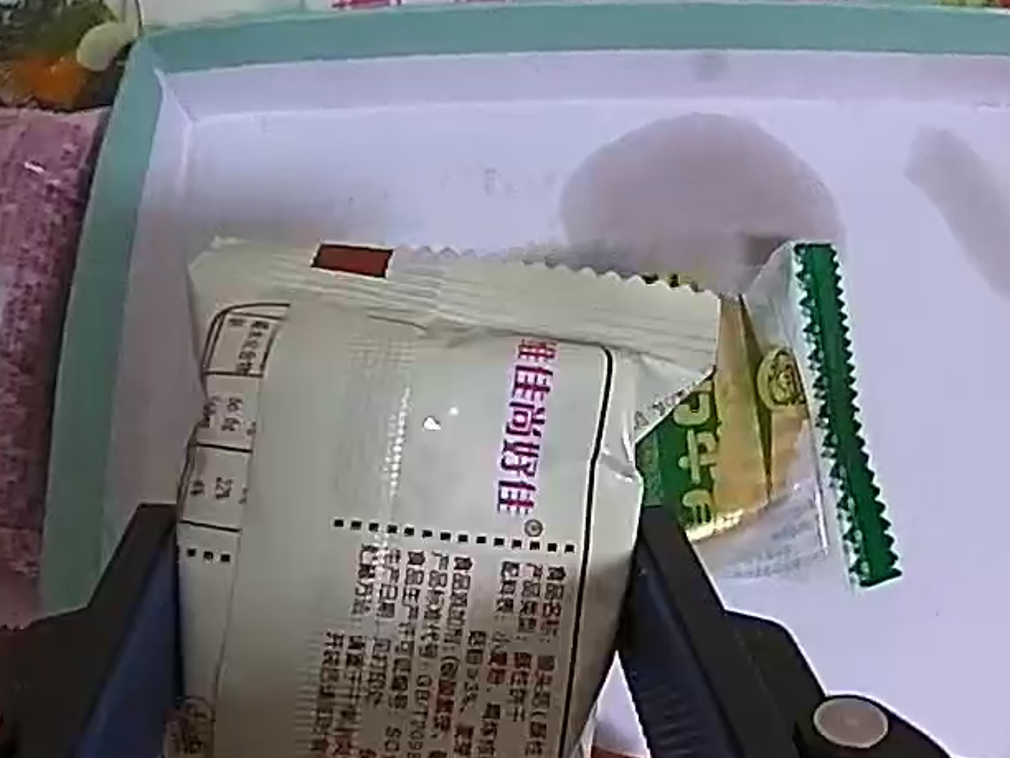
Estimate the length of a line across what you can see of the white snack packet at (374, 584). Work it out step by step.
Actual span ≈ 4.9 cm
Opposite edges: (177, 561), (621, 615)
Span in the image = sqrt((621 - 177)^2 + (615 - 561)^2) = 447 px
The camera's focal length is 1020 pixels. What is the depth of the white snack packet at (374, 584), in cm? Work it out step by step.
Distance from the camera = focal length * actual span / span in the image = 1020 * 4.9 / 447 = 11.2 cm
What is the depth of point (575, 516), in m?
0.107
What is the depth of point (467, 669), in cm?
10.3
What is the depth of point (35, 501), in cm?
16.6
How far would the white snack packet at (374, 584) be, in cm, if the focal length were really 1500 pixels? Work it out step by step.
Distance from the camera = focal length * actual span / span in the image = 1500 * 4.9 / 447 = 16.4 cm
